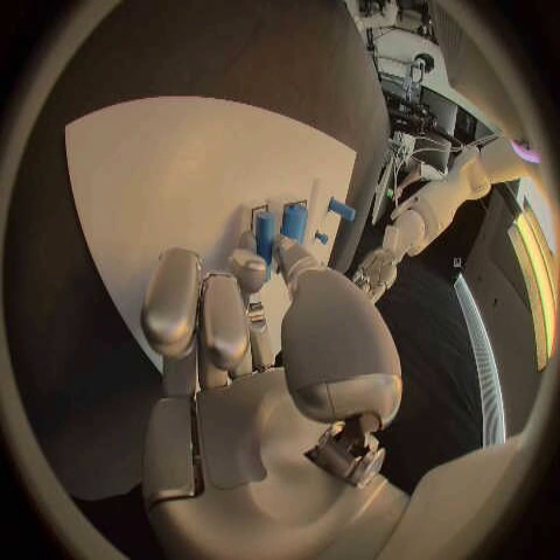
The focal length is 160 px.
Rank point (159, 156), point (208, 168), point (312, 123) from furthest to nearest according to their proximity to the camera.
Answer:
point (312, 123) → point (208, 168) → point (159, 156)

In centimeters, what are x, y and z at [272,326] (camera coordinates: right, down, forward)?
(-0.8, 6.8, 28.5)

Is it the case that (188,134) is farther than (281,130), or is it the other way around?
(281,130)

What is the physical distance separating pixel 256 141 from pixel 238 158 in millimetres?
20

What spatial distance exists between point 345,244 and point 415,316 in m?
1.230

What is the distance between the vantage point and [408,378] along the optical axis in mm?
731

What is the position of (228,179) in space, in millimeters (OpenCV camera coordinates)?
(-37, -61, 107)

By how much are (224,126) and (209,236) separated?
0.220 feet

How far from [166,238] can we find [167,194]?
0.024 meters

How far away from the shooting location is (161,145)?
6.3 cm

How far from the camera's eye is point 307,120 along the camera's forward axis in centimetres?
14.0

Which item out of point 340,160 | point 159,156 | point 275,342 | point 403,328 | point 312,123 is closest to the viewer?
point 159,156

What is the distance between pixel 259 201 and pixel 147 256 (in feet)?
0.332

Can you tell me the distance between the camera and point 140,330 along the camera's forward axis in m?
0.092

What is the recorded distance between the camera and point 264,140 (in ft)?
0.376

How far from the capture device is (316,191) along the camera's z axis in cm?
21.0

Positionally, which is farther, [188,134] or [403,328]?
[403,328]

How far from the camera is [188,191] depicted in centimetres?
8.9

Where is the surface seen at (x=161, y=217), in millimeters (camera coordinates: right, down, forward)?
(-73, -32, 81)

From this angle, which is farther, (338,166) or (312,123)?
(338,166)

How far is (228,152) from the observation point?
0.320ft

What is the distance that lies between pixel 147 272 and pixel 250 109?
0.121m

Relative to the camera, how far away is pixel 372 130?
0.303m
